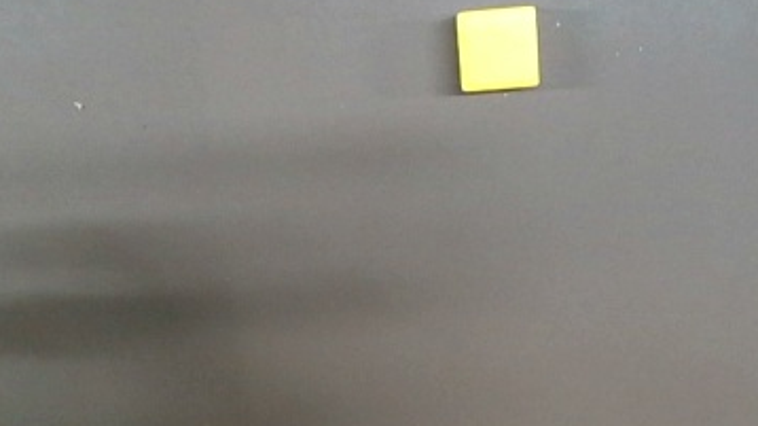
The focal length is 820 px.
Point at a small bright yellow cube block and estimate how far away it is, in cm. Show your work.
Position in the image: (496, 41)
Edge pixels: (495, 10), (501, 90)
Size in pixels = √((501 - 495)² + (90 - 10)²) = 80 px
True size ≈ 5.1 cm
Depth = focal length × true size / size in pixels = 820 × 5.1 / 80 = 52.3 cm
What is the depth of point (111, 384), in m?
0.651
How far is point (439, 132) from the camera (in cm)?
58.2
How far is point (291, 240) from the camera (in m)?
0.610
